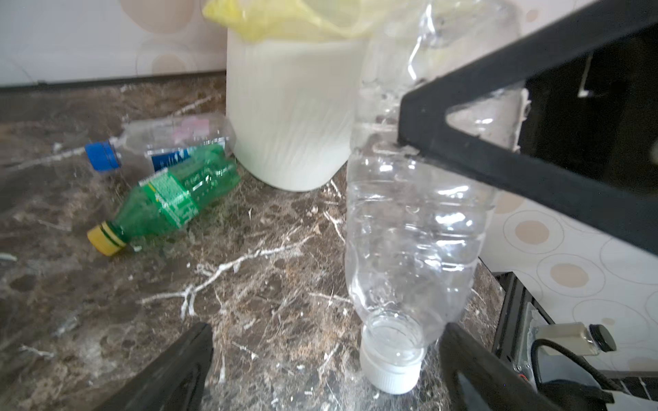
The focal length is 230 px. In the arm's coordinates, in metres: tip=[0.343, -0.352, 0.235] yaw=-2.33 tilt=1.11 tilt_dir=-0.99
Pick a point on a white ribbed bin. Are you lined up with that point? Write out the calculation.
White ribbed bin: at (291, 82)
Spot straight below the gripper: (240, 360)
Offset right in the image ≈ -0.020 m (measured parallel to the ground, though from here the point appears right of the landing spot)
Offset up in the image ≈ 0.218 m
Image right, in the arm's axes = (cos(yaw), sin(yaw)) = (cos(-2.33), sin(-2.33)) = (-0.688, -0.725)
Image up, in the arm's axes = (-sin(yaw), cos(yaw)) = (0.725, -0.688)
Move = offset right × image right + offset up × image up = -0.020 × (-0.688, -0.725) + 0.218 × (0.725, -0.688) = (0.172, -0.135) m
Goal = tip + move = (0.343, -0.352) + (0.172, -0.135) = (0.515, -0.487) m
Length of the move = √(0.172² + (-0.135)²) = 0.219 m
Lined up (within 0.02 m)? 0.219 ≥ 0.02, so no
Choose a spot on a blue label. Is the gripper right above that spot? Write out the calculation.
Blue label: at (163, 160)
Spot straight below the gripper: (240, 360)
Offset right in the image ≈ -0.138 m
Offset up in the image ≈ 0.197 m
Image right, in the arm's axes = (cos(yaw), sin(yaw)) = (cos(-2.33), sin(-2.33)) = (-0.688, -0.725)
Image up, in the arm's axes = (-sin(yaw), cos(yaw)) = (0.725, -0.688)
Move = offset right × image right + offset up × image up = -0.138 × (-0.688, -0.725) + 0.197 × (0.725, -0.688) = (0.238, -0.035) m
Goal = tip + move = (0.343, -0.352) + (0.238, -0.035) = (0.581, -0.387) m
Length of the move = √(0.238² + (-0.035)²) = 0.241 m
Lined up (within 0.02 m)? 0.241 ≥ 0.02, so no
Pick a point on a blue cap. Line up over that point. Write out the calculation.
Blue cap: at (101, 154)
Spot straight below the gripper: (240, 360)
Offset right in the image ≈ -0.193 m
Offset up in the image ≈ 0.181 m
Image right, in the arm's axes = (cos(yaw), sin(yaw)) = (cos(-2.33), sin(-2.33)) = (-0.688, -0.725)
Image up, in the arm's axes = (-sin(yaw), cos(yaw)) = (0.725, -0.688)
Move = offset right × image right + offset up × image up = -0.193 × (-0.688, -0.725) + 0.181 × (0.725, -0.688) = (0.264, 0.015) m
Goal = tip + move = (0.343, -0.352) + (0.264, 0.015) = (0.607, -0.337) m
Length of the move = √(0.264² + 0.015²) = 0.264 m
Lined up before moving (within 0.02 m)? 0.264 ≥ 0.02, so no
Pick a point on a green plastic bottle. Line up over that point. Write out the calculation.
Green plastic bottle: at (170, 197)
Spot straight below the gripper: (240, 360)
Offset right in the image ≈ -0.111 m
Offset up in the image ≈ 0.140 m
Image right, in the arm's axes = (cos(yaw), sin(yaw)) = (cos(-2.33), sin(-2.33)) = (-0.688, -0.725)
Image up, in the arm's axes = (-sin(yaw), cos(yaw)) = (0.725, -0.688)
Move = offset right × image right + offset up × image up = -0.111 × (-0.688, -0.725) + 0.140 × (0.725, -0.688) = (0.178, -0.016) m
Goal = tip + move = (0.343, -0.352) + (0.178, -0.016) = (0.521, -0.368) m
Length of the move = √(0.178² + (-0.016)²) = 0.179 m
Lined up before moving (within 0.02 m)? 0.179 ≥ 0.02, so no
